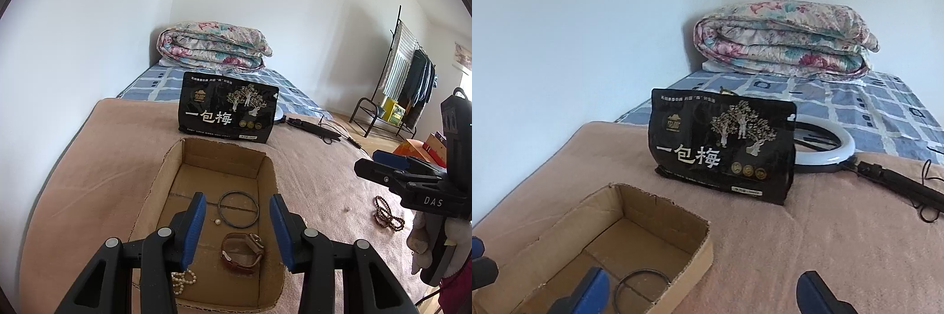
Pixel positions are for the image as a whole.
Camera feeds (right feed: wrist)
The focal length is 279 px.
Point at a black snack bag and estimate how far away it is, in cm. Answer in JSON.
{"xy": [723, 157], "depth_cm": 41.1}
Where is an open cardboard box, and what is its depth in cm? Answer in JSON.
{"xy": [694, 256], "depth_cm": 25.8}
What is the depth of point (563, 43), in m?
0.536
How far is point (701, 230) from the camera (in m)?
0.302
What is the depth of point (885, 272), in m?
0.281
